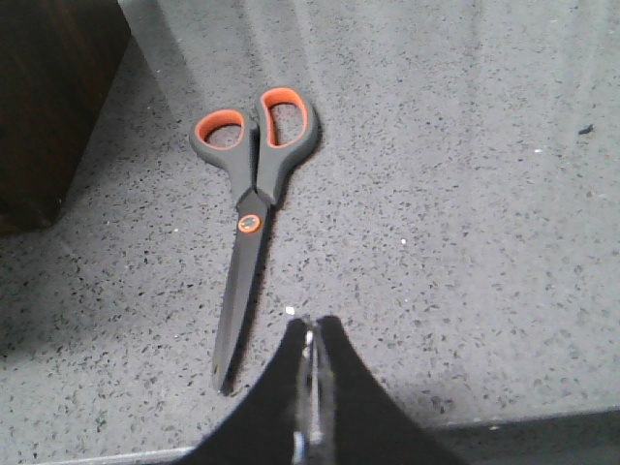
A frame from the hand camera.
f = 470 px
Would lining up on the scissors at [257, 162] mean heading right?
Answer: No.
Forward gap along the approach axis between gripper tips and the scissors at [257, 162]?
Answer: Roughly 16.7 cm.
